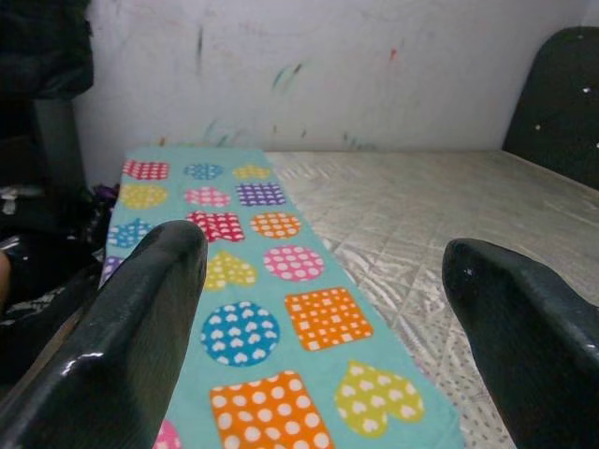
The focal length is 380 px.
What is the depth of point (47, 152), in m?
0.92
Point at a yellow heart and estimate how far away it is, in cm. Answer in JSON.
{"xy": [369, 393], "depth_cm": 55.7}
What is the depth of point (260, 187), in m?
1.14
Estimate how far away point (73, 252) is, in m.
0.98
